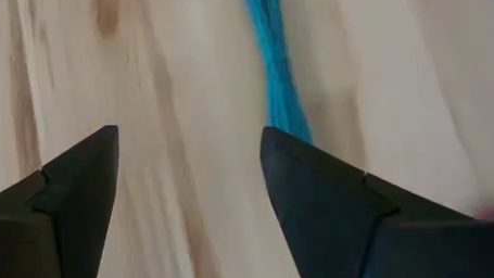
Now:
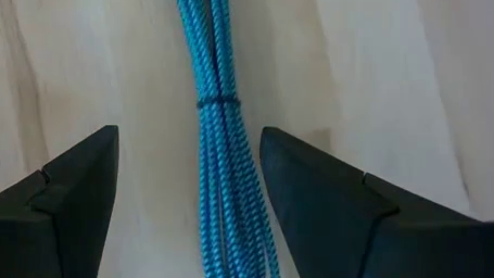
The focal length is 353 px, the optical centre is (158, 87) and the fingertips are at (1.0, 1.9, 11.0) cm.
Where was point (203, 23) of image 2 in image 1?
[267, 24]
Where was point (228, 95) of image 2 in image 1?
[283, 58]
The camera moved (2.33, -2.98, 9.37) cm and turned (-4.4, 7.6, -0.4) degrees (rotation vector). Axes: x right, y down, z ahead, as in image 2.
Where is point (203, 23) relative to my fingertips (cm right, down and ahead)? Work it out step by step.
In image 1: (267, 24)
Lens distortion: small, but there's too little parallax to triangulate reliably
Depth by eye ≈ 13.2 cm
Right of the camera = (x - centre x) × depth / focal length = (203 - 158) × 13.2 / 353 = 1.7 cm
Down from the camera = (y - centre y) × depth / focal length = (23 - 87) × 13.2 / 353 = -2.4 cm
From the fingertips = (right, down, depth) - fingertips = (1.7, -2.4, 13.2) - (1.0, 1.9, 11.0) = (0.7, -4.3, 2.2) cm
Between the fingers? no
